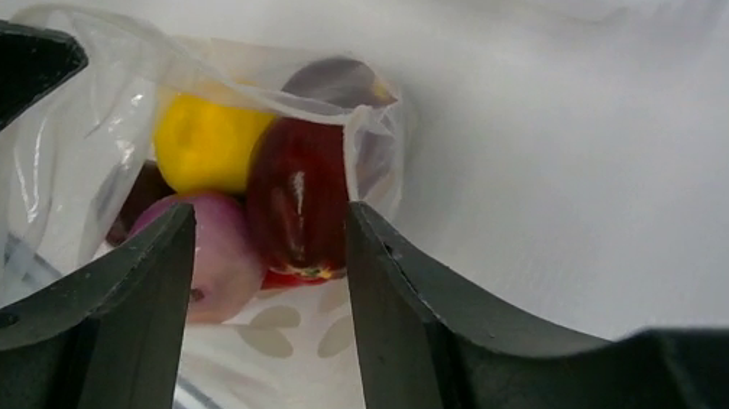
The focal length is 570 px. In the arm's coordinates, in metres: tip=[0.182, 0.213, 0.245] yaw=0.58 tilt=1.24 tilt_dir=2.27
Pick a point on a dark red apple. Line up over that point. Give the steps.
Dark red apple: at (297, 187)
Where the gripper would land: (397, 286)
Error right in the image ≈ -0.024 m
Error up in the image ≈ 0.033 m
Image right, in the arm's axes = (cos(yaw), sin(yaw)) = (cos(0.58), sin(0.58)) = (0.836, 0.548)
Image up, in the arm's axes = (-sin(yaw), cos(yaw)) = (-0.548, 0.836)
Move = error right × image right + error up × image up = -0.024 × (0.836, 0.548) + 0.033 × (-0.548, 0.836) = (-0.038, 0.014) m
Target = tip + move = (0.182, 0.213) + (-0.038, 0.014) = (0.144, 0.227) m
Distance to move = √((-0.038)² + 0.014²) = 0.040 m
Lined up before the move (within 0.02 m)? 0.040 ≥ 0.02, so no
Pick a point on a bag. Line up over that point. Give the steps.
Bag: at (55, 177)
Where the gripper would land: (397, 286)
Error right in the image ≈ -0.279 m
Error up in the image ≈ 0.097 m
Image right, in the arm's axes = (cos(yaw), sin(yaw)) = (cos(0.58), sin(0.58)) = (0.836, 0.548)
Image up, in the arm's axes = (-sin(yaw), cos(yaw)) = (-0.548, 0.836)
Move = error right × image right + error up × image up = -0.279 × (0.836, 0.548) + 0.097 × (-0.548, 0.836) = (-0.286, -0.072) m
Target = tip + move = (0.182, 0.213) + (-0.286, -0.072) = (-0.104, 0.141) m
Distance to move = √((-0.286)² + (-0.072)²) = 0.295 m
Lined up before the move (within 0.02 m)? 0.295 ≥ 0.02, so no
